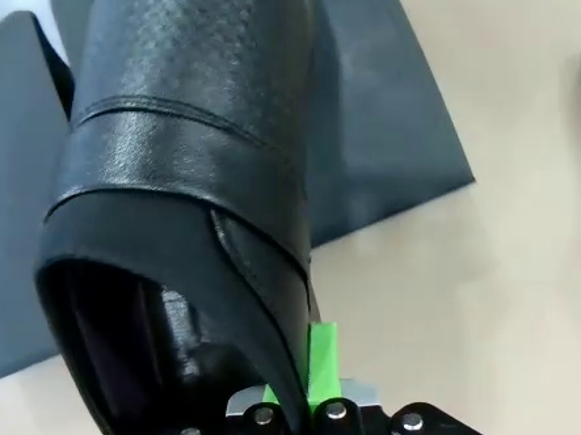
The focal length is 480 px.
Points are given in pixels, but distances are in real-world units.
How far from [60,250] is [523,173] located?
0.326m

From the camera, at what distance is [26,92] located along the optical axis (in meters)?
0.297

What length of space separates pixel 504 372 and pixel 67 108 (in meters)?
0.370

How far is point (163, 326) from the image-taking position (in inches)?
5.53

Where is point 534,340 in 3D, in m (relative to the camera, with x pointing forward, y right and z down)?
(0.317, 0.182, 0.092)

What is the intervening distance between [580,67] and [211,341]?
0.350 meters

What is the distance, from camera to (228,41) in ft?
0.376

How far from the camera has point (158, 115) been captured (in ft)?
0.341

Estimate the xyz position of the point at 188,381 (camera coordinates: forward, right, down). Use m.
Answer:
(0.141, -0.032, 0.051)

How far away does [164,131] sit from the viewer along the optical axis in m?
0.103

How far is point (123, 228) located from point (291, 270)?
0.043 metres

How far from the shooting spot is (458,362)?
0.328m

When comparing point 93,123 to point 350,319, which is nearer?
point 93,123

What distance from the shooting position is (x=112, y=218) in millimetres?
94

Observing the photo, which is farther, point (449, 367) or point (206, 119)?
point (449, 367)

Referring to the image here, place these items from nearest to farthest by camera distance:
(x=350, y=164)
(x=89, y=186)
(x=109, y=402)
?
1. (x=89, y=186)
2. (x=109, y=402)
3. (x=350, y=164)

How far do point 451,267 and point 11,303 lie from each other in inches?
13.39

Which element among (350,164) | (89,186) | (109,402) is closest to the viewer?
(89,186)

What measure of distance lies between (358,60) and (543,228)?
18.5cm

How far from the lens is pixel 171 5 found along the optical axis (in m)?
0.112

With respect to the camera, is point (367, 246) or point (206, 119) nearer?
point (206, 119)

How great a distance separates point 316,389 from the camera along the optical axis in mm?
119

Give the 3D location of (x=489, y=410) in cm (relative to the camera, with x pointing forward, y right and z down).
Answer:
(32.0, 15.1, 14.7)
